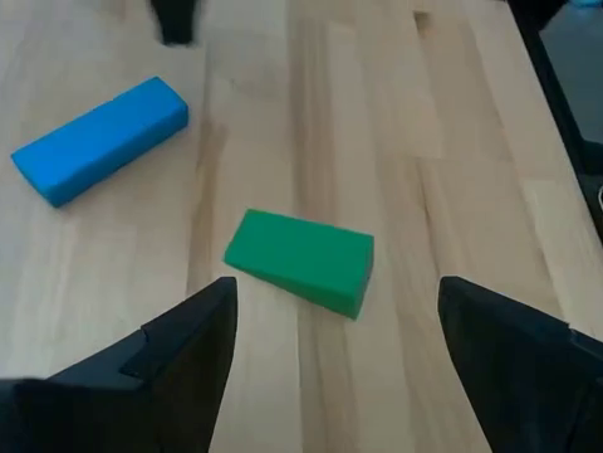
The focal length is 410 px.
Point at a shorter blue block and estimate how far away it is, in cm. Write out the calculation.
Position in the image: (102, 140)
Edge pixels: (30, 183), (179, 97)
Apparent span = sqrt((179 - 30)**2 + (183 - 97)**2) = 172 px
Real span ~ 7.5 cm
Distance = focal length * real span / apparent span = 410 * 7.5 / 172 = 17.9 cm
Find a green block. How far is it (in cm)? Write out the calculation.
Position in the image: (309, 257)
Edge pixels: (239, 228), (367, 279)
Apparent span = sqrt((367 - 239)**2 + (279 - 228)**2) = 138 px
Real span ~ 6.2 cm
Distance = focal length * real span / apparent span = 410 * 6.2 / 138 = 18.4 cm
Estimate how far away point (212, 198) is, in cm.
19.2
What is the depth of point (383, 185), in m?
0.219
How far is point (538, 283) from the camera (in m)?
0.215
